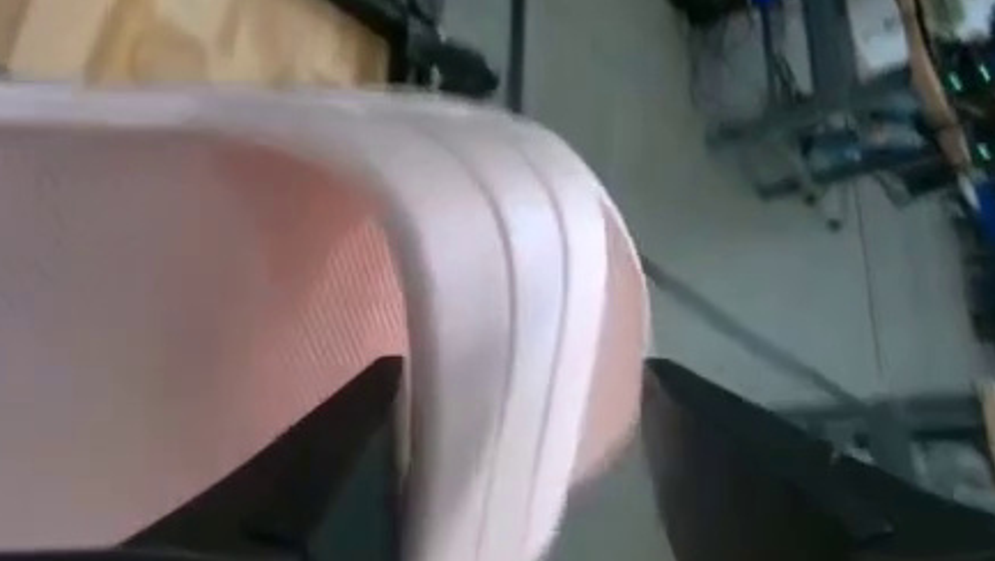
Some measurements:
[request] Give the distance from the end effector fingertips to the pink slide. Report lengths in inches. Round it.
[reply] 4
